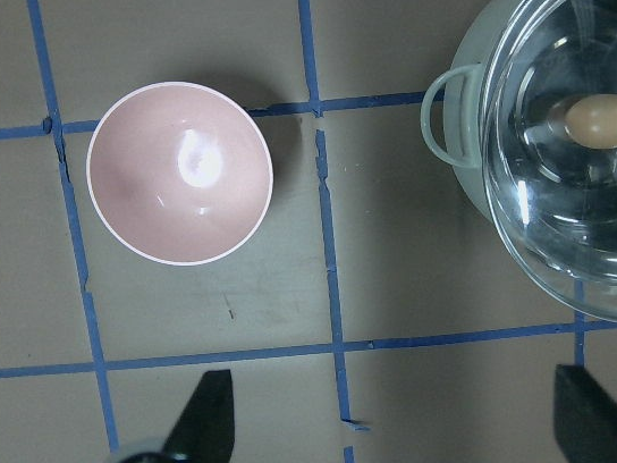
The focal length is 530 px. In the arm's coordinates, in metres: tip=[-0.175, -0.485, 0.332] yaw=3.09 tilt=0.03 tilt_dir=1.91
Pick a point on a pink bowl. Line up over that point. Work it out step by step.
Pink bowl: at (178, 173)
Going straight down, the gripper lands at: (360, 204)
Error right in the picture ~ -0.167 m
Error up in the picture ~ 0.034 m
Picture right, in the arm's axes = (cos(yaw), sin(yaw)) = (cos(3.09), sin(3.09)) = (-0.999, 0.052)
Picture up, in the arm's axes = (-sin(yaw), cos(yaw)) = (-0.052, -0.999)
Move = error right * picture right + error up * picture up = -0.167 * (-0.999, 0.052) + 0.034 * (-0.052, -0.999) = (0.165, -0.043) m
Target = tip + move = (-0.175, -0.485) + (0.165, -0.043) = (-0.010, -0.528) m
Length of the move = sqrt(0.165**2 + (-0.043)**2) = 0.171 m
Lined up to begin with (within 0.02 m)? 0.171 >= 0.02, so no
